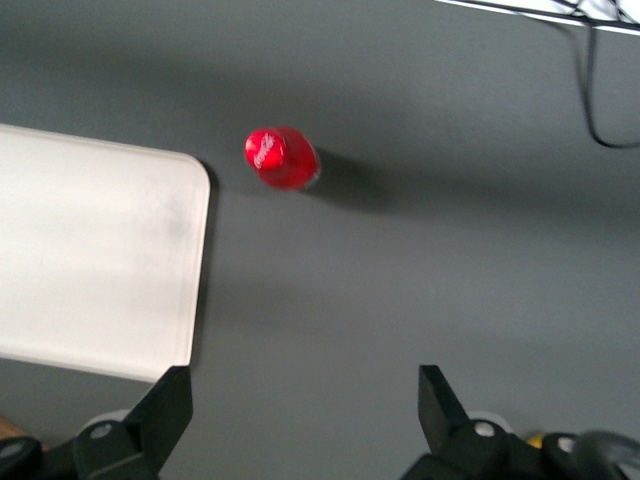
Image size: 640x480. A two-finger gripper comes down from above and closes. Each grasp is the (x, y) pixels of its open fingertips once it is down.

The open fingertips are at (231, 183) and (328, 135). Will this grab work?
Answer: Yes

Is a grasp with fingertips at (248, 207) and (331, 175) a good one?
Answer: No

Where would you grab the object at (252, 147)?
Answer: [[258, 195], [307, 124]]

